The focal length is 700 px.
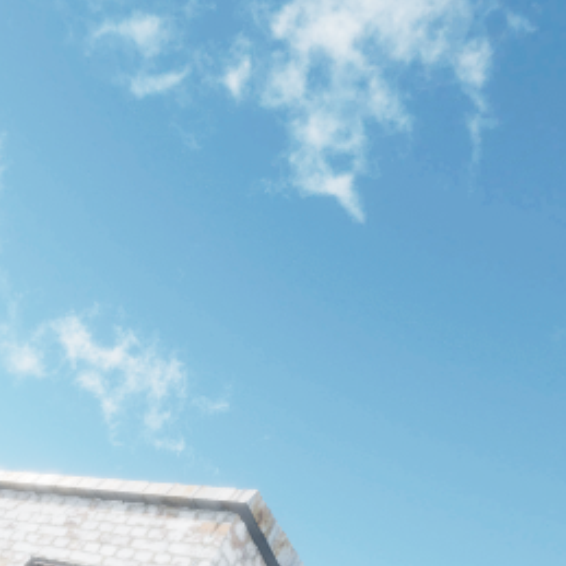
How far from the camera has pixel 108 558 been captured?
11.5 m

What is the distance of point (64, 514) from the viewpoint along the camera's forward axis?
42.6 ft

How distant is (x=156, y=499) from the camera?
1221 cm

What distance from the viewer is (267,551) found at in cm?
1177

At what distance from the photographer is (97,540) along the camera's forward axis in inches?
471

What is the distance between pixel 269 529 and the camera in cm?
1170

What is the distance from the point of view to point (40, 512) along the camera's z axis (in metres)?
13.3

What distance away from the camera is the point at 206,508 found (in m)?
11.7
